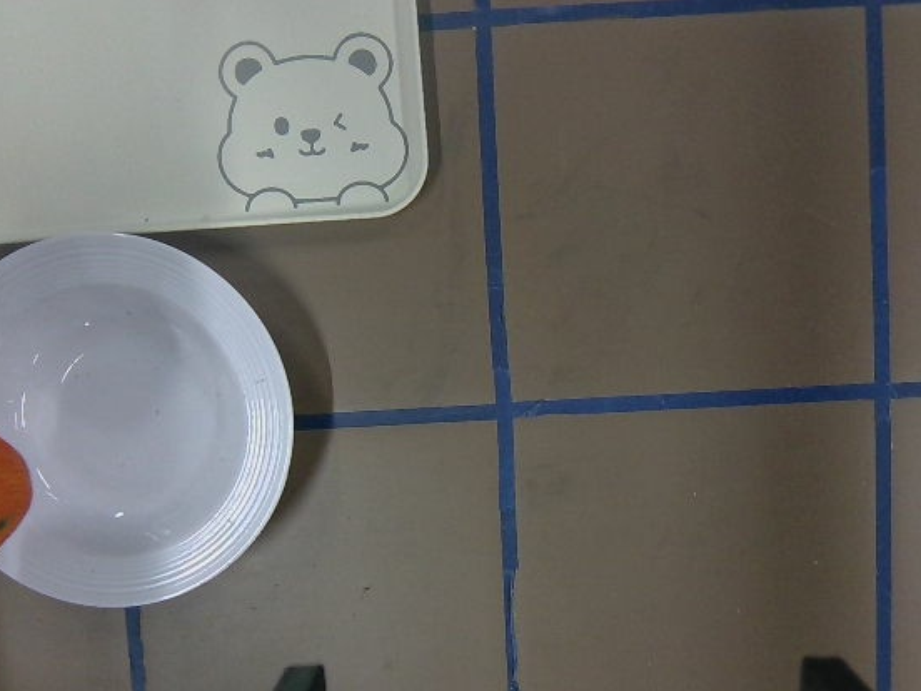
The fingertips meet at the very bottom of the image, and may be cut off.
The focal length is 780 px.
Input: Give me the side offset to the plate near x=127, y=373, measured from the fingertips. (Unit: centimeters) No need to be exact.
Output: left 25 centimetres
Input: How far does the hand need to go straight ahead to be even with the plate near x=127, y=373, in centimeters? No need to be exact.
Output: roughly 33 centimetres
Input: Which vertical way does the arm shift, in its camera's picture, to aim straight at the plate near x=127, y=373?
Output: up
